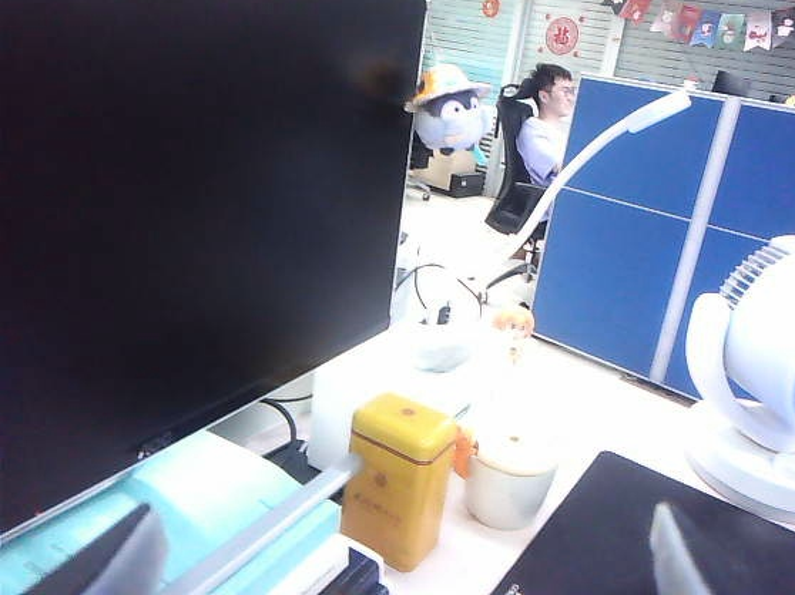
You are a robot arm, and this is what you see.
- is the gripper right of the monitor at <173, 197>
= yes
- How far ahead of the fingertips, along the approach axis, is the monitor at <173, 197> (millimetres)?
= 275
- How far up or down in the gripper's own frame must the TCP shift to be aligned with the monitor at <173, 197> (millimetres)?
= down: 72
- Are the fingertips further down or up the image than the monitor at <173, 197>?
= down
